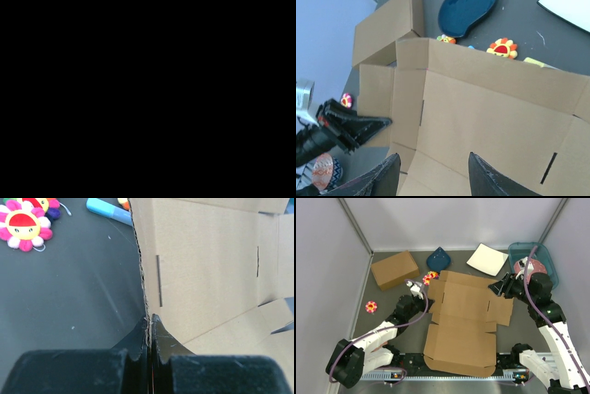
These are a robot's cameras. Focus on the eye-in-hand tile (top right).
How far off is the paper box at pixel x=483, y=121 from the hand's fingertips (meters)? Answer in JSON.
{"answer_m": 0.242}

